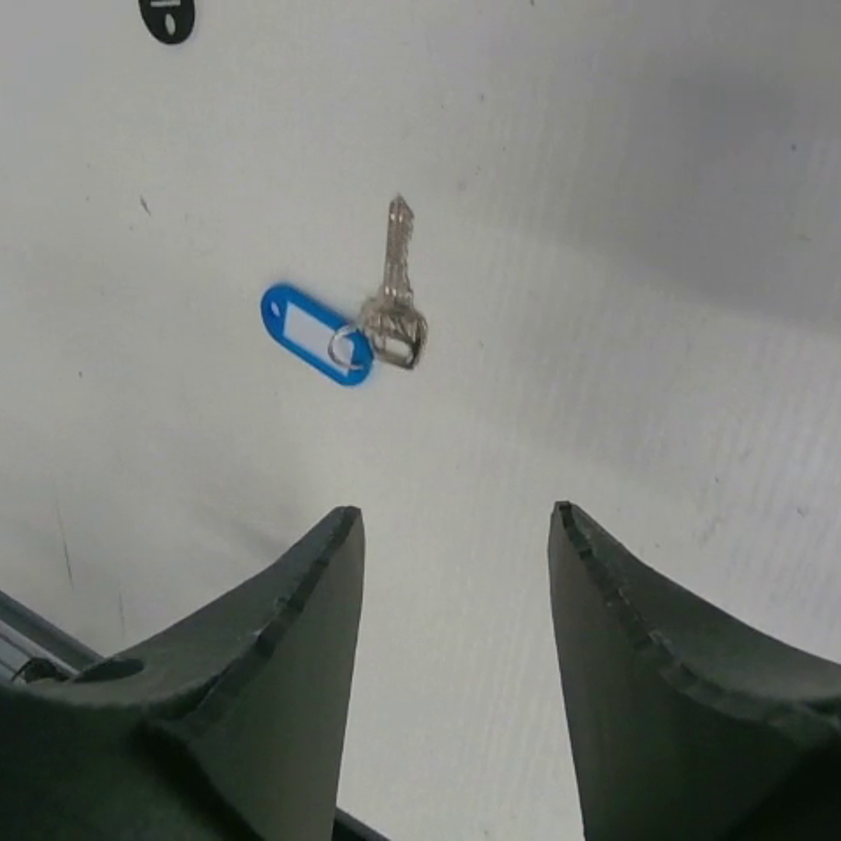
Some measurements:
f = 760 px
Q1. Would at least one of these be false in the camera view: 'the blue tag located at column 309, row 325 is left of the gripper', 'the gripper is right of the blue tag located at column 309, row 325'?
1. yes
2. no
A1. 2.

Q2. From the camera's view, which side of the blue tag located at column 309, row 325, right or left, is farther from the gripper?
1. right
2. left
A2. 2.

